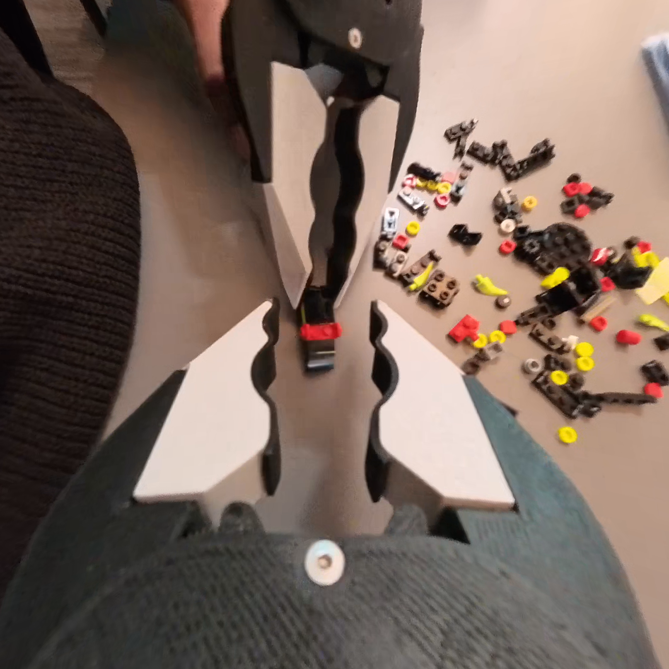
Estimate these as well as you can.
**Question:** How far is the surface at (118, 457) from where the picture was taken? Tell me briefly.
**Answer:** Somewhere near 6.8 cm.

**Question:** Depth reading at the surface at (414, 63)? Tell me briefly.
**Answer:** I'd say 15.4 cm.

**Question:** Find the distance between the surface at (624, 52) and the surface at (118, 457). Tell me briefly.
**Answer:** Estimated: 40.0 cm.

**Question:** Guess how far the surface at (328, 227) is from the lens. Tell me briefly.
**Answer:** That's 20.6 cm.

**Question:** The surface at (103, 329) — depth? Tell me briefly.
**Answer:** Around 15.8 cm.

